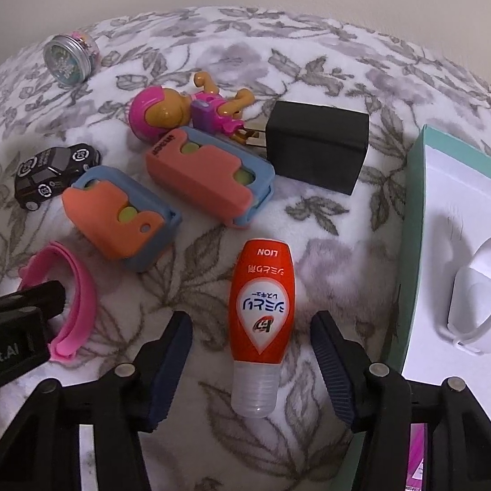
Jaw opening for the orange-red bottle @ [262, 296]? Just about 2.5 centimetres.
